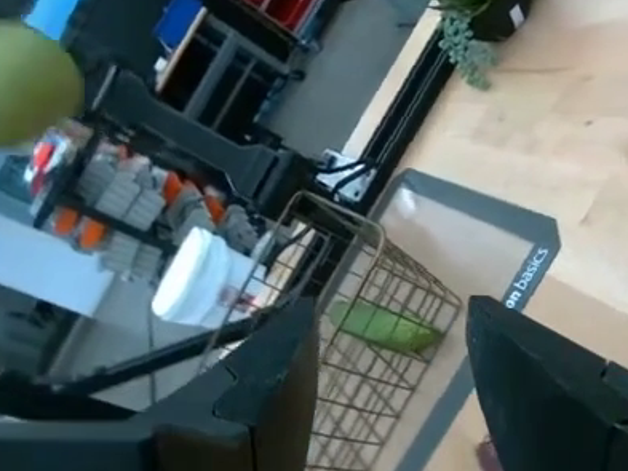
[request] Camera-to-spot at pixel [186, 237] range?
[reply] 2.65 m.
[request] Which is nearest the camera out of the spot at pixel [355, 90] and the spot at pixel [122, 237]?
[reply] The spot at pixel [122, 237].
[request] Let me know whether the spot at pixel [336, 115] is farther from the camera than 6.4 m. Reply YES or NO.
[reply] NO.
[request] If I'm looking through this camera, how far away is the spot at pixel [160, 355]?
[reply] 0.64 m.
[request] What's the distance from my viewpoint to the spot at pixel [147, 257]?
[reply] 2.61 m.
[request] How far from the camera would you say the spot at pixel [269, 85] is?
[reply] 4.37 m.
